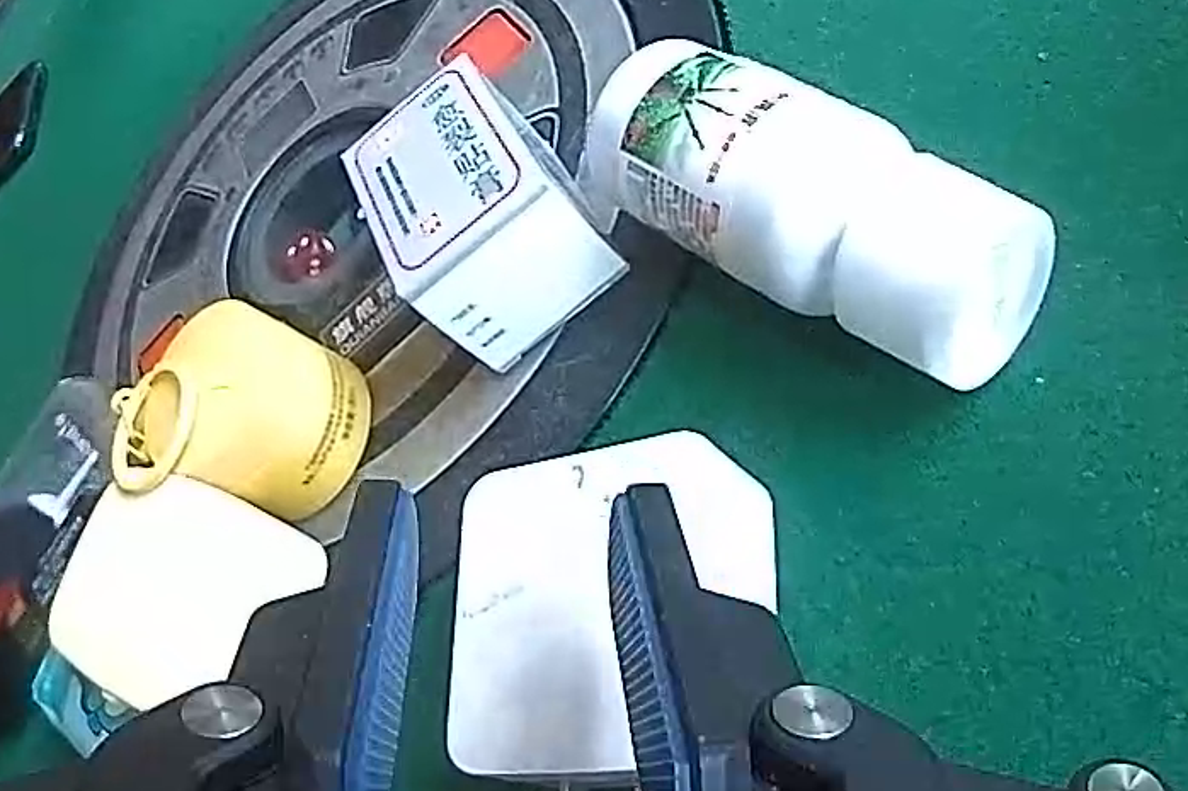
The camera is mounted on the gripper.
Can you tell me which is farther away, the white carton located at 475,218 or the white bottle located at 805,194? the white carton
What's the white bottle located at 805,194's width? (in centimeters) around 3.2 centimeters
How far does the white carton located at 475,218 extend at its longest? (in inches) around 2.1 inches
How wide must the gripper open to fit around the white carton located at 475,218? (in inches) around 1.4 inches
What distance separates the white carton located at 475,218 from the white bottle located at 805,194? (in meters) around 0.060 meters
